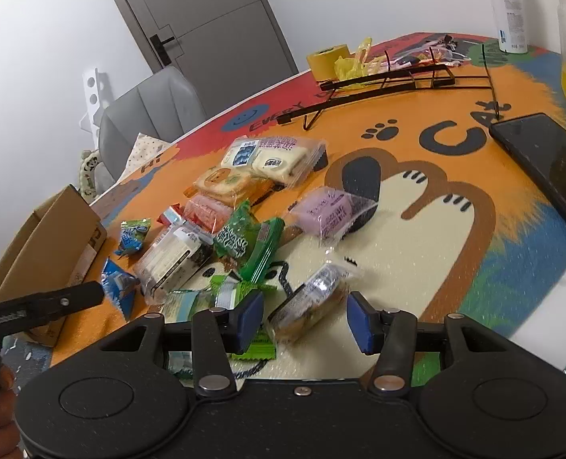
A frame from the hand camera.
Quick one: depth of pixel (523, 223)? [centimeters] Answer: Somewhere near 15.2 cm.
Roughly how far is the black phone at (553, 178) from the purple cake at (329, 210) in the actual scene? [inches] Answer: My estimate is 6.8 in.
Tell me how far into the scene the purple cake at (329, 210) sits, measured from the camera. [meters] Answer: The depth is 0.198 m.
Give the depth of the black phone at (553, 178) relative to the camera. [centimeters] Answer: 14.6 cm or so.
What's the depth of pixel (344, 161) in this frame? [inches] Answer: I'd say 11.1 in.
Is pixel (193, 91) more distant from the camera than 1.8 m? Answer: no
